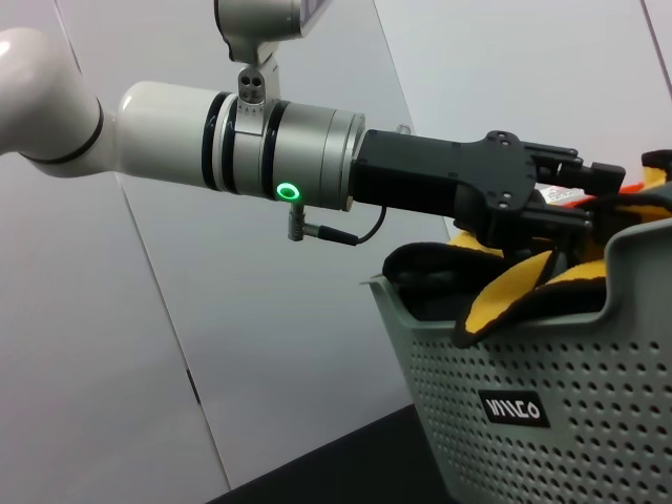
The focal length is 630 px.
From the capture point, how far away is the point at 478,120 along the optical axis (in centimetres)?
77.2

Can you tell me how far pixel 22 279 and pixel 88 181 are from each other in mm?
125

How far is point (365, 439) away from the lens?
2.396ft

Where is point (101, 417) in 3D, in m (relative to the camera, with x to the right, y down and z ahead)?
(-0.260, 0.176, 0.689)

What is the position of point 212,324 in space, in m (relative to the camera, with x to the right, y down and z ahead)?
(-0.153, 0.084, 0.746)

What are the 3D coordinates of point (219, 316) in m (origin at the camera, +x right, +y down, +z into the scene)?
(-0.145, 0.074, 0.750)

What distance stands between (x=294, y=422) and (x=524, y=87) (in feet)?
1.542

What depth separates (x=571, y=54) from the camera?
0.625 metres

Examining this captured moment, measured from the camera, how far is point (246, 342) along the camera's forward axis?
2.493 ft

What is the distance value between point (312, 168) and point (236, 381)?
459 millimetres

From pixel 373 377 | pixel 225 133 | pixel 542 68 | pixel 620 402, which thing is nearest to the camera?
pixel 620 402

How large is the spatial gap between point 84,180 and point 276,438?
0.370 metres

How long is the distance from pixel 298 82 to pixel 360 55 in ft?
0.342

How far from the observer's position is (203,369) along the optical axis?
0.737m

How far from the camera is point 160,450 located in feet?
2.335

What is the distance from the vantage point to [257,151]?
35.5 centimetres

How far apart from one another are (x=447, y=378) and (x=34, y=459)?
46.4 cm

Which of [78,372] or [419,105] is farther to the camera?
[419,105]

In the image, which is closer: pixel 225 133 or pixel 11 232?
pixel 225 133

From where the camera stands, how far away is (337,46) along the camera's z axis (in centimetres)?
85.1

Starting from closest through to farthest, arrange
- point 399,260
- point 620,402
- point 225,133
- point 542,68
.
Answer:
point 620,402
point 225,133
point 399,260
point 542,68

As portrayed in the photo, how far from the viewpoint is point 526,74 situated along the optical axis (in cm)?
68.4

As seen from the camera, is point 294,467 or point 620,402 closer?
point 620,402
